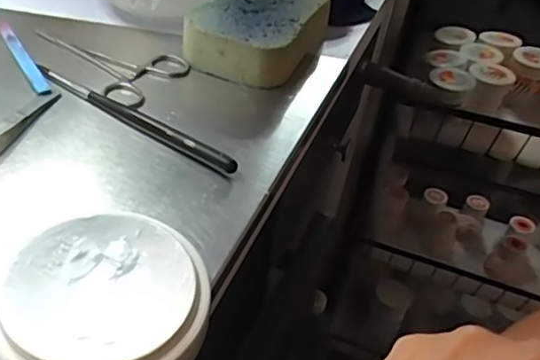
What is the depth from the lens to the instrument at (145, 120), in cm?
36.2
